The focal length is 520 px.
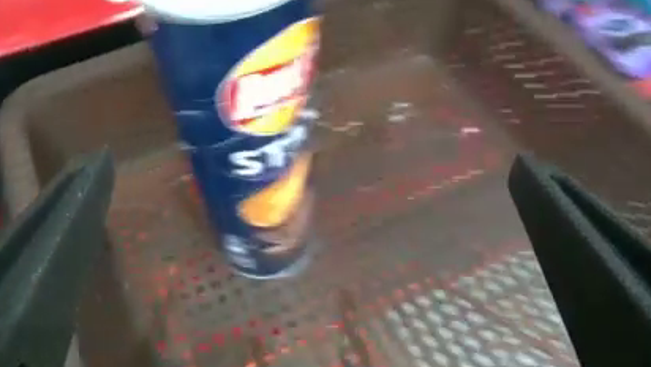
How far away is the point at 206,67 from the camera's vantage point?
178 mm

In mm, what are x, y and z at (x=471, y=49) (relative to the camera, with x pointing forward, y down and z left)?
(419, -105, -114)

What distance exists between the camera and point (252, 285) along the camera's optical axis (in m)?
0.348

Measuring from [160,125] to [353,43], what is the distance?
0.537 feet

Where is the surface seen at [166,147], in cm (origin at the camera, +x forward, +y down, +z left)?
(38.2, -2.7, 12.0)

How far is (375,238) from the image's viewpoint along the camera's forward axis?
372 mm

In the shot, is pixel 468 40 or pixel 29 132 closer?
pixel 29 132

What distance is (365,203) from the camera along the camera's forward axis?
385 millimetres

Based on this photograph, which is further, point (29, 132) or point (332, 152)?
point (332, 152)

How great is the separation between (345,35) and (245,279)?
20.1 cm

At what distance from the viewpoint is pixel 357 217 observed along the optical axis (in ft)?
1.243

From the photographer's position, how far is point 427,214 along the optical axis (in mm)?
384

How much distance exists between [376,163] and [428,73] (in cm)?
9.7

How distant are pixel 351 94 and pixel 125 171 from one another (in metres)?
0.188

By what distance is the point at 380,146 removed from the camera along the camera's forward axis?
411 mm

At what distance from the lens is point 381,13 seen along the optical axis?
0.408 metres

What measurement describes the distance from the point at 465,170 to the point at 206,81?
268 millimetres

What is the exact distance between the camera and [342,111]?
0.419 metres

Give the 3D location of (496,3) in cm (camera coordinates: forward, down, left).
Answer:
(39.5, -13.3, -12.6)

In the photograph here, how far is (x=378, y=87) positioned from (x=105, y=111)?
0.704 ft
